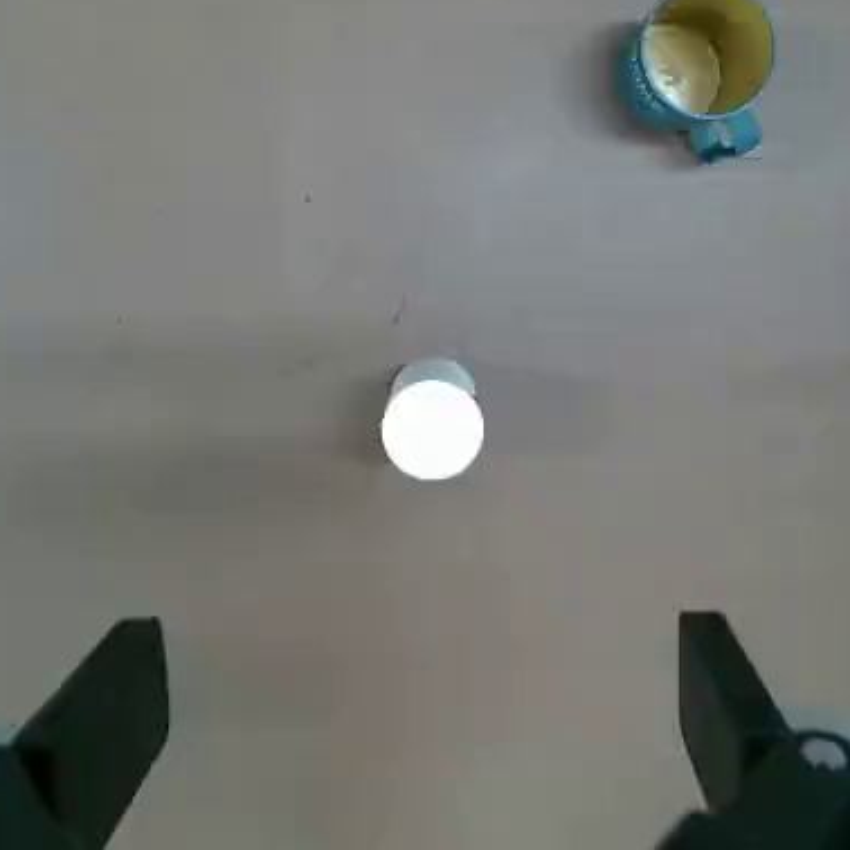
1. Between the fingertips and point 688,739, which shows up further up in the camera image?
The fingertips are further up in the camera image.
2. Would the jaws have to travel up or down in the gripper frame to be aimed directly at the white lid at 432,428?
Move the gripper down.
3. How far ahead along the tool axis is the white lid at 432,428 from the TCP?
That'd be 0.330 m.
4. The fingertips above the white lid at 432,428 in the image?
No.
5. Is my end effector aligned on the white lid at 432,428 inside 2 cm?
No.
